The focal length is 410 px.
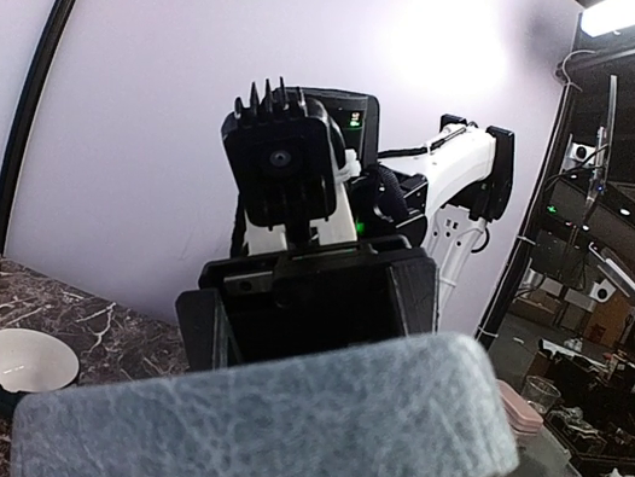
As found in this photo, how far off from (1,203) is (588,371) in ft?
12.928

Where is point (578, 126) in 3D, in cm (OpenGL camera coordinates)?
(54.5, 23.6, -72.6)

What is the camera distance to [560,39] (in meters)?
0.706

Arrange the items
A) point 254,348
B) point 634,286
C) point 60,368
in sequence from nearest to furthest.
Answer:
point 254,348, point 60,368, point 634,286

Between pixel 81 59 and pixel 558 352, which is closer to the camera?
pixel 81 59

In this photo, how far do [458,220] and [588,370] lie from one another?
11.432 feet

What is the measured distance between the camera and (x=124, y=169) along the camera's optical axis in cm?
70.0

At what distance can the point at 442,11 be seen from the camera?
68.6 centimetres

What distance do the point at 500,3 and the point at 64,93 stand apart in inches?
34.41

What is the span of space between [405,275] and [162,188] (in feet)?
2.094

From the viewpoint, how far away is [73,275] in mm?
719

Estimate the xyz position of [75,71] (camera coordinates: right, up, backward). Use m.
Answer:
(-0.458, 0.330, -0.661)

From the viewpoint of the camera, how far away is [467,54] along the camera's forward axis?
0.703 meters

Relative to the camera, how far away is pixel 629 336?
3.834m

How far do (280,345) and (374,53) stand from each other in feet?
2.122

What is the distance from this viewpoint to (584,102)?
0.716 meters

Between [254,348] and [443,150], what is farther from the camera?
[443,150]

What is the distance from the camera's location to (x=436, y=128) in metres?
0.724

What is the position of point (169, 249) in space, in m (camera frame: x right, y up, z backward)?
(-0.270, -0.019, -0.726)

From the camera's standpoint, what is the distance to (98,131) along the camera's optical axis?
2.246 feet

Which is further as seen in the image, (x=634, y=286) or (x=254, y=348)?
(x=634, y=286)

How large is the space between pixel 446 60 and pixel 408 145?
18.2cm

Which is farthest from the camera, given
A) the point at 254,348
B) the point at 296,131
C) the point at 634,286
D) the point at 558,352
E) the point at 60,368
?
the point at 558,352
